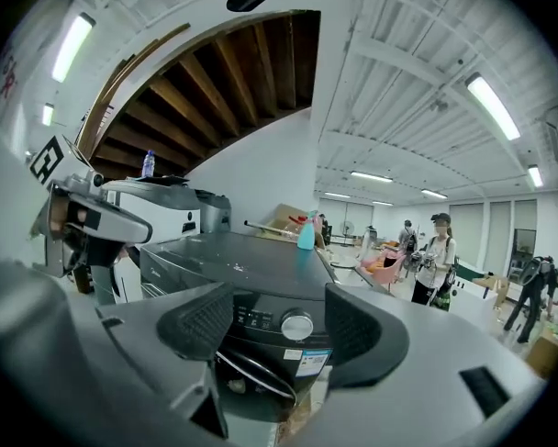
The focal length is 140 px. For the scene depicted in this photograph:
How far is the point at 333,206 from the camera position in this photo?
6496mm

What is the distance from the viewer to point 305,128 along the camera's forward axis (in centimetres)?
165.9

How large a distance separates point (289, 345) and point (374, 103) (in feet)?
7.83

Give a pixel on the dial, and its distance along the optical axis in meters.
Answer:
[296, 326], 0.238 meters

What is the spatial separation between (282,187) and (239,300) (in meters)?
1.63

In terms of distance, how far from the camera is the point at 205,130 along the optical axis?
123.5 cm

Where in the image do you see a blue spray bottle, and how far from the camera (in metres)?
(306, 229), 0.671 metres

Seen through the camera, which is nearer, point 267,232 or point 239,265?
point 239,265

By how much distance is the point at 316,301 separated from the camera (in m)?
0.26

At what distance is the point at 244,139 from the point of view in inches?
63.75

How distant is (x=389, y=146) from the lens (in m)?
2.00

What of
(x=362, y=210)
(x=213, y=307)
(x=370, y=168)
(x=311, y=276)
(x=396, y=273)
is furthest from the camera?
(x=362, y=210)

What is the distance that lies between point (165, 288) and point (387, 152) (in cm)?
350.2

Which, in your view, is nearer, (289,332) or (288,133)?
(289,332)

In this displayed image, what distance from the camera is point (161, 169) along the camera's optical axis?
144.7cm

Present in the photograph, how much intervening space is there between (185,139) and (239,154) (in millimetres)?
689

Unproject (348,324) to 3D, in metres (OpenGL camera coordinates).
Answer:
(0.039, -0.057, -0.064)

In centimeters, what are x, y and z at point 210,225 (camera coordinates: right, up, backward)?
(-64.0, -2.0, -122.2)

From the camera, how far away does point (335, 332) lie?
0.07 metres
